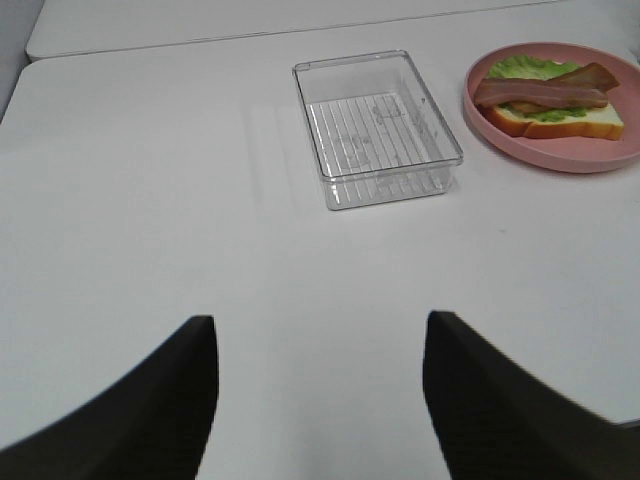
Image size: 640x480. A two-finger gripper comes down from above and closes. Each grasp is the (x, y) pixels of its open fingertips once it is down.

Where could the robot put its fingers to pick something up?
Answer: [[398, 116], [447, 115]]

